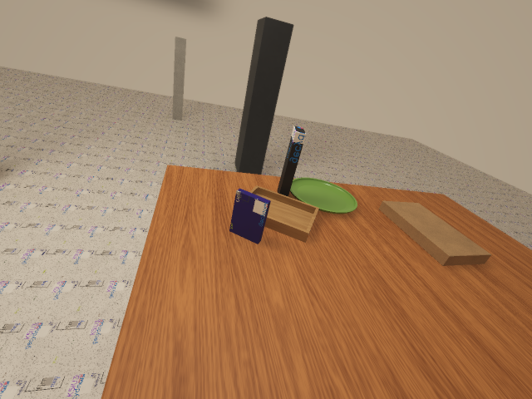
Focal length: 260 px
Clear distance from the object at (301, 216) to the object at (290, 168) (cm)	0.8 centimeters
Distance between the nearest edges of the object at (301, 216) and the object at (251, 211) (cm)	3.9 centimeters
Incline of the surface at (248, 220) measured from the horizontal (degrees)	90 deg
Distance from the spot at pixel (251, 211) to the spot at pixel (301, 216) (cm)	14.5 centimeters
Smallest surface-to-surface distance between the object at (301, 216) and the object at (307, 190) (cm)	1.0 centimeters
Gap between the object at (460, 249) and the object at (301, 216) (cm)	18.6 centimeters
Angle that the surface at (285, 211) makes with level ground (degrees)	0 deg
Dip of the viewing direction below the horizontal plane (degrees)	28 deg
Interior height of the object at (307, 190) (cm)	1.1 centimeters
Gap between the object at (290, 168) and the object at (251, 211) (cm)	15.1 centimeters
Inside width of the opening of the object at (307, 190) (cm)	15.3 centimeters
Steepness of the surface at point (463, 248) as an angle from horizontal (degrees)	0 deg
